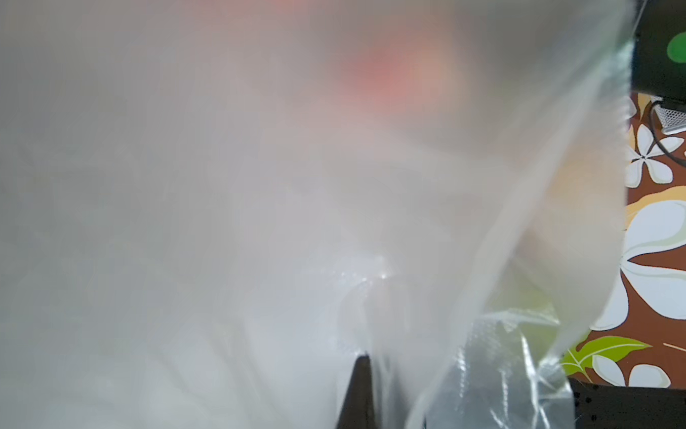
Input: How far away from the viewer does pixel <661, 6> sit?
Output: 16.9 cm
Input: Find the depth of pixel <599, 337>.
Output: 62.8 cm
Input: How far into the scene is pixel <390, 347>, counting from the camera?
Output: 22.0 cm
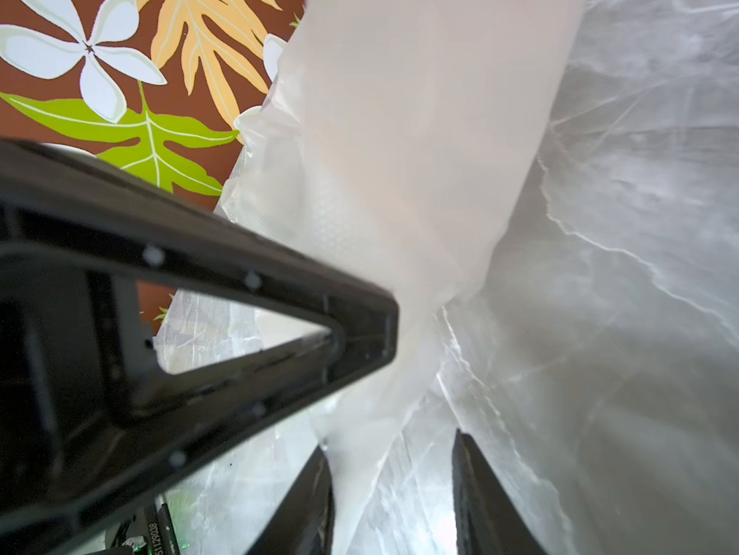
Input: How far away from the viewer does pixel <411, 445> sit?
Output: 15.9 cm
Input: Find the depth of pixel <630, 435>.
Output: 10.6 cm
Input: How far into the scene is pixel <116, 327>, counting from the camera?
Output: 6.8 cm
